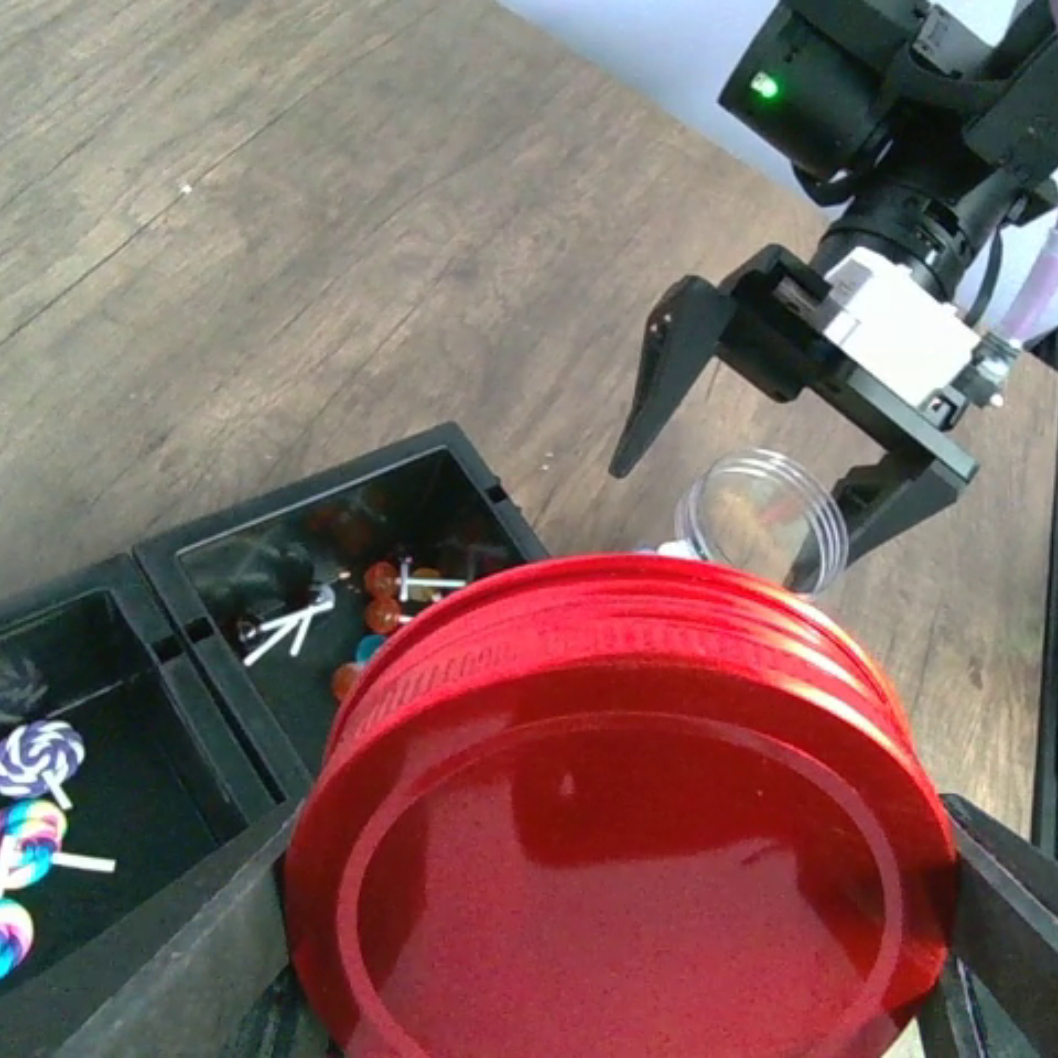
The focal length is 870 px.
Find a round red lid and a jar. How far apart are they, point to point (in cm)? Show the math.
Round red lid: at (620, 838), depth ≈ 8.0 cm
Jar: at (763, 505), depth ≈ 32.3 cm
Difference across the image ≈ 6.7 cm
Depth difference = 32.3 − 8.0 = 24.3 cm
Distance = √(difference across the image² + depth difference²) = √(6.7² + 24.3²) = 25.2 cm
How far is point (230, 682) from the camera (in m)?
0.251
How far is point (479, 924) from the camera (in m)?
0.082
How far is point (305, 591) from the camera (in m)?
0.341
